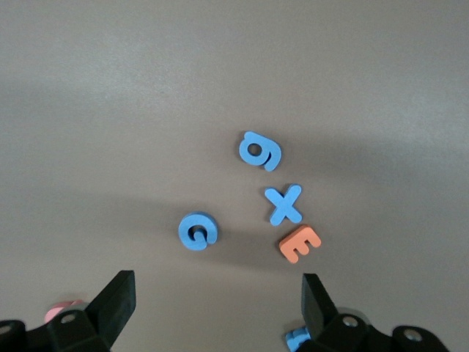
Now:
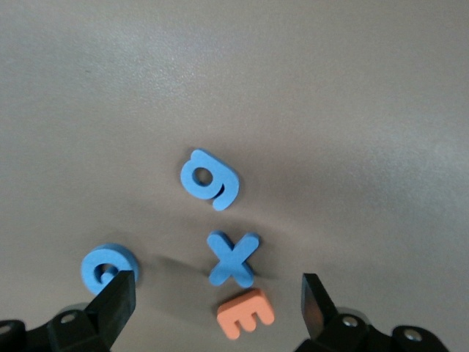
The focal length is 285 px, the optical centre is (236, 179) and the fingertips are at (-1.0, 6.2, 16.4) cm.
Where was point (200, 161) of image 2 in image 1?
[251, 139]
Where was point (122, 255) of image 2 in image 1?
[205, 217]
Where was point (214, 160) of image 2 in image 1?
[261, 136]
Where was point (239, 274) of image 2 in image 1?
[291, 214]
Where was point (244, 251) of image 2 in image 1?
[292, 196]
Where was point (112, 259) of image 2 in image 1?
[199, 221]
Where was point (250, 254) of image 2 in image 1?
[297, 198]
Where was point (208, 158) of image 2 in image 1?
[257, 136]
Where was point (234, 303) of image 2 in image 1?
[290, 237]
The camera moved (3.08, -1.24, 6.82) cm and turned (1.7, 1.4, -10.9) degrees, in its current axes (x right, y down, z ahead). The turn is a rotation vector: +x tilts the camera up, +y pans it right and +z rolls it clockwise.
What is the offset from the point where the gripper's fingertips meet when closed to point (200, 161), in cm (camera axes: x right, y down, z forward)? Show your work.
Same point in image 1: (251, 139)
Lens distortion: small
Without the rotation = (251, 139) rotated by (-1.7, -1.4, 10.9) degrees = (250, 150)
Disparity in x = 250 - 200 = 50 px
Pixels from centre = 250 - 236 = 14 px
Depth = (focal length * move right - pixels from centre * move ahead) / disparity = (285 * 3.08 - 14 * 6.82) / 50 = (877.8 - 95.48) / 50 = 782.32 / 50 = 15.6 cm
Right of the camera = (x - centre x) * depth / focal length = (200 - 236) * 15.6 / 285 = -2.0 cm
Down from the camera = (y - centre y) * depth / focal length = (161 - 179) * 15.6 / 285 = -1.0 cm
From the fingertips = (right, down, depth) - fingertips = (-2.0, -1.0, 15.6) - (-1.0, 6.2, 16.4) = (-1.0, -7.2, -0.8) cm
If I closed now, would that point be between the fingertips? no
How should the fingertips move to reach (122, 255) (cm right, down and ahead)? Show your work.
Same point in image 1: (205, 217)
Lens distortion: small
Without the rotation = (205, 217) rotated by (-1.7, -1.4, 10.9) degrees = (190, 218)
Disparity in x = 190 - 122 = 68 px
Pixels from centre = 190 - 236 = -46 px
Depth = (focal length * move right - pixels from centre * move ahead) / disparity = (285 * 3.08 - (-46) * 6.82) / 68 = (877.8 - (-313.72)) / 68 = 1191.52 / 68 = 17.5 cm
Right of the camera = (x - centre x) * depth / focal length = (122 - 236) * 17.5 / 285 = -7.0 cm
Down from the camera = (y - centre y) * depth / focal length = (255 - 179) * 17.5 / 285 = 4.7 cm
From the fingertips = (right, down, depth) - fingertips = (-7.0, 4.7, 17.5) - (-1.0, 6.2, 16.4) = (-6.0, -1.5, 1.1) cm
If I closed now, would that point be between the fingertips? no
